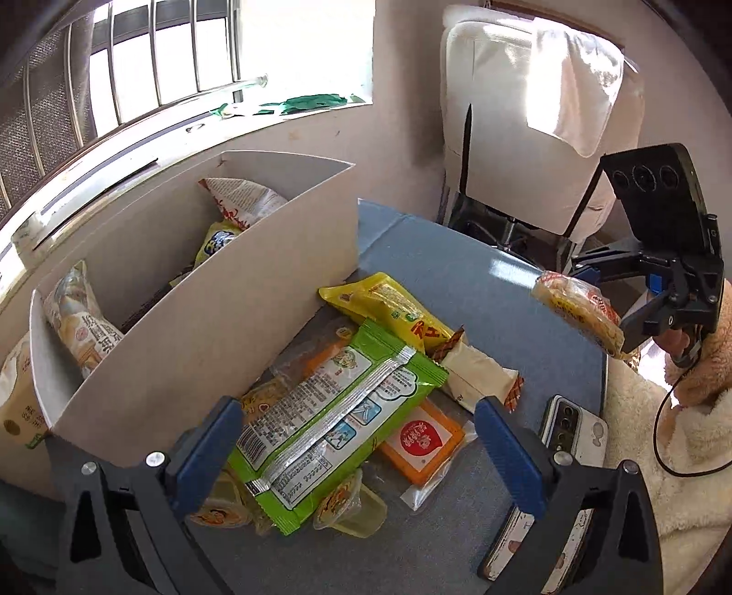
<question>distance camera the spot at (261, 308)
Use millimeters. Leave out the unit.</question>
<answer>193</answer>
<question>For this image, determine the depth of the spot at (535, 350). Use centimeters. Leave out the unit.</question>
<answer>24.2</answer>
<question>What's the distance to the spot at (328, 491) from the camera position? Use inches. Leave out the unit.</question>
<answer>5.5</answer>
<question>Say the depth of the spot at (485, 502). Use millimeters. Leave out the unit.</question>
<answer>157</answer>
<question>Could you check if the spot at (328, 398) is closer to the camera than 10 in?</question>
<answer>Yes.</answer>
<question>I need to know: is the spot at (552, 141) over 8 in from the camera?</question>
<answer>Yes.</answer>
